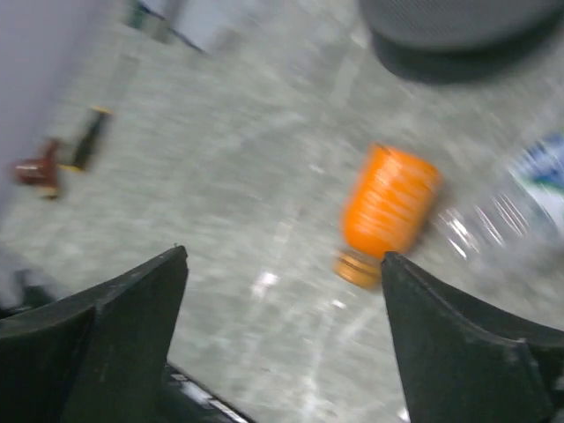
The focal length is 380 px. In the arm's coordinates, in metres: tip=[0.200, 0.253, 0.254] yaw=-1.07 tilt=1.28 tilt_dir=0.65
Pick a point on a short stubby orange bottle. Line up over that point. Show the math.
Short stubby orange bottle: pixel (392, 198)
Spot straight below the gripper: (403, 314)
Error right in the image ≈ 0.012 m, after correcting for the viewing angle (in raw pixels, the point is left of the landing spot)
Error up in the image ≈ 0.086 m
Image right, in the arm's axes = (cos(yaw), sin(yaw)) = (cos(-1.07), sin(-1.07)) = (0.480, -0.877)
Image up, in the arm's axes = (-sin(yaw), cos(yaw)) = (0.877, 0.480)
Move = error right × image right + error up × image up = 0.012 × (0.480, -0.877) + 0.086 × (0.877, 0.480) = (0.081, 0.031) m
Target = tip + move = (0.200, 0.253) + (0.081, 0.031) = (0.281, 0.284) m
Length of the move = √(0.081² + 0.031²) = 0.087 m
Lined up before moving (within 0.02 m)? 0.087 ≥ 0.02, so no
